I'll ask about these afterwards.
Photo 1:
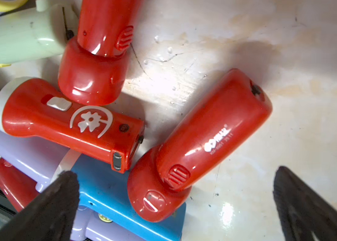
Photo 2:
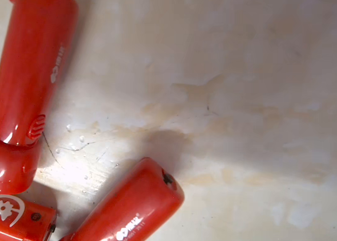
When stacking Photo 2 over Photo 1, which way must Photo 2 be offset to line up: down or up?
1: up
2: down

1

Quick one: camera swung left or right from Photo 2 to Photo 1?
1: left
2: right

1

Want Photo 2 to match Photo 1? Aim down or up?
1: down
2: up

1

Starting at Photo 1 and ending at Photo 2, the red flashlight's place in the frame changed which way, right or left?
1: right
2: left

2

